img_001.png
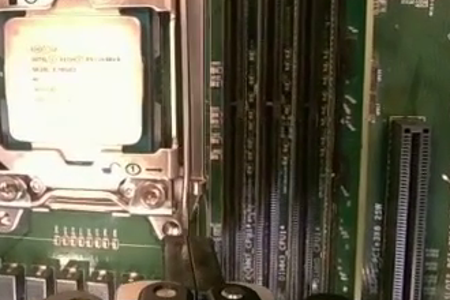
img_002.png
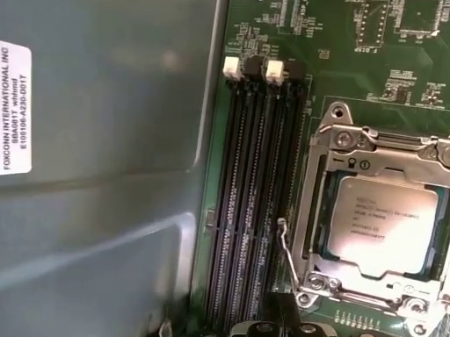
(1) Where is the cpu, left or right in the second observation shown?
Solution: right
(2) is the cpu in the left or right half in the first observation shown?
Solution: left
